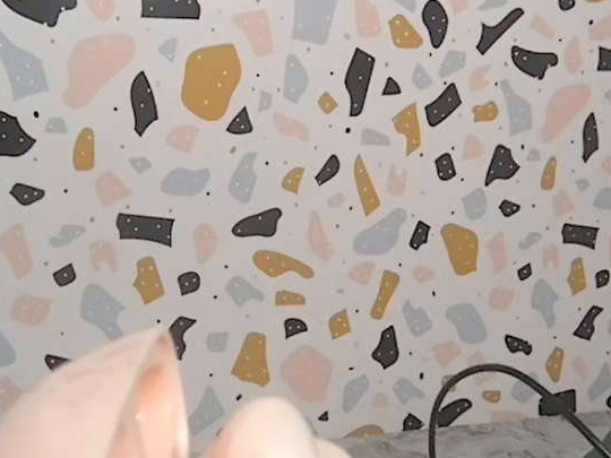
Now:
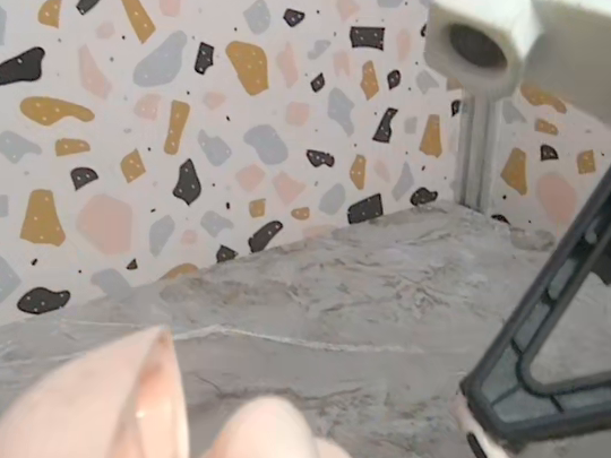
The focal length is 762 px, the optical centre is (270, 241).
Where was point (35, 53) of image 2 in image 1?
[273, 213]
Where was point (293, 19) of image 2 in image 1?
[508, 210]
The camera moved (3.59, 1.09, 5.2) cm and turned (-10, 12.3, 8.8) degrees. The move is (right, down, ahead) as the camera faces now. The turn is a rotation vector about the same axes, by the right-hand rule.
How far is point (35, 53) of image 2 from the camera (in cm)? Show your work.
In image 1: (273, 213)
Lens distortion: small, but non-square pixels can throw off triangulation
Depth by eye ≈ 64.9 cm
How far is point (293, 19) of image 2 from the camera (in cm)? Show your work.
In image 1: (508, 210)
Lens distortion: small, but non-square pixels can throw off triangulation
Depth by eye ≈ 79.1 cm
